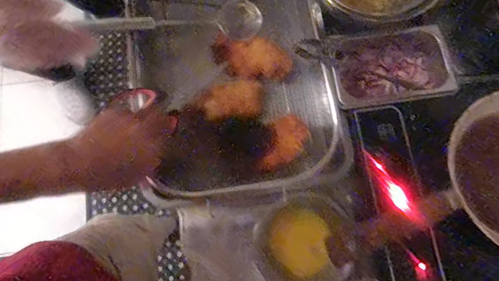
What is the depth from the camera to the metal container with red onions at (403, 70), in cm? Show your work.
Edge pixels: (335, 78), (451, 59)
Real size across the view ≈ 17.3 cm
Apparent size = √((451 - 335)² + (78 - 59)²) = 118 px
Focal length ≈ 380 px
Depth = focal length × real size / apparent size = 380 × 17.3 / 118 = 55.7 cm
